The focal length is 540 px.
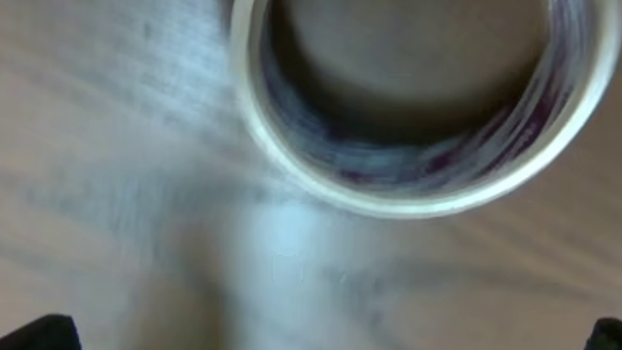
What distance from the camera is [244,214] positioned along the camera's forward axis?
0.596 feet

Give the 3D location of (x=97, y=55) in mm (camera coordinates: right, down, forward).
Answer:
(-60, -34, 151)

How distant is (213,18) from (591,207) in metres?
0.135

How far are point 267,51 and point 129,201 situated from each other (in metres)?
0.075

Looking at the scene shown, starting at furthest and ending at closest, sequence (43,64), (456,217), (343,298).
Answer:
1. (343,298)
2. (456,217)
3. (43,64)

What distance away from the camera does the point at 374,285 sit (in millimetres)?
198

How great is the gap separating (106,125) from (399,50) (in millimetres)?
91

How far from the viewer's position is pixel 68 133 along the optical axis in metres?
0.166

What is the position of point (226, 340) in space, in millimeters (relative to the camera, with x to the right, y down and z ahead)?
(-34, 67, 219)

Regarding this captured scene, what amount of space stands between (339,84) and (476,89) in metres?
0.040

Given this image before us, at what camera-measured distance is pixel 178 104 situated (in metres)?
0.159

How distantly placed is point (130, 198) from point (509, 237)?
0.129 m

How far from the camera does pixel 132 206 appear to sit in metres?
0.181

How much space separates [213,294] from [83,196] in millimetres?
60

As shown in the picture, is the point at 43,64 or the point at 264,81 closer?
the point at 264,81

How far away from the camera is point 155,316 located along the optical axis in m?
0.212

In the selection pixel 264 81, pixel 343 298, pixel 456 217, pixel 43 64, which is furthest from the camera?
pixel 343 298

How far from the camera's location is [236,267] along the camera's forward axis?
0.195 m

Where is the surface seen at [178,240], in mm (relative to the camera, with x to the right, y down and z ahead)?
(-46, 23, 189)

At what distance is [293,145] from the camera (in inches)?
5.50

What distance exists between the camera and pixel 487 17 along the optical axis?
14.1cm

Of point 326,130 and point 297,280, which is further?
point 297,280

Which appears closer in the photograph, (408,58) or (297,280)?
(408,58)
